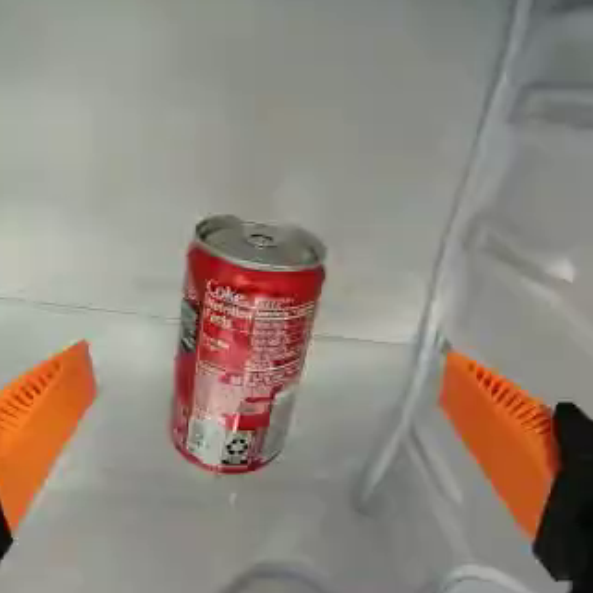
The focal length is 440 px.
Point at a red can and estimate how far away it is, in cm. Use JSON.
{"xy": [252, 274], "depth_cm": 15.9}
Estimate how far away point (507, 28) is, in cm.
26.8
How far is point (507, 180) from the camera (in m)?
0.285
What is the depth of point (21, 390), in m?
0.140
